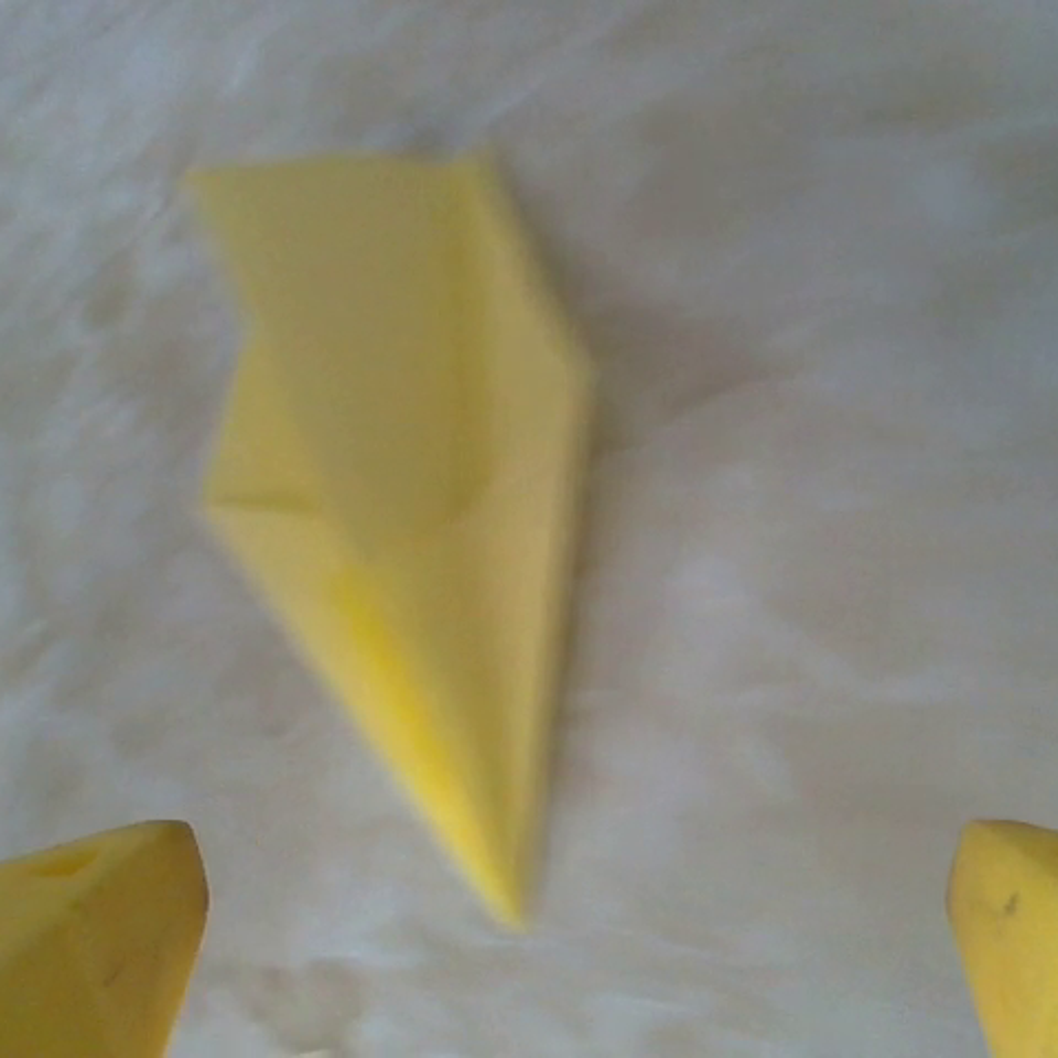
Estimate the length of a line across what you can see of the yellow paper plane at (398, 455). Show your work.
Physical size: about 16.6 cm
Endpoints: (386, 157), (412, 798)
Size in the image = sqrt((412 - 386)^2 + (798 - 157)^2) = 642 px
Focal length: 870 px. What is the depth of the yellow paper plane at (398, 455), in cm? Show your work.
Depth = focal length * physical size / size in the image = 870 * 16.6 / 642 = 22.5 cm
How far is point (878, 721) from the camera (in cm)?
17.5
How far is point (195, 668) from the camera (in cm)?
28.2
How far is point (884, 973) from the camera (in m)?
0.17
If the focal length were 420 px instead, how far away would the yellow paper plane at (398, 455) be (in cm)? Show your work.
Depth = focal length * physical size / size in the image = 420 * 16.6 / 642 = 10.9 cm
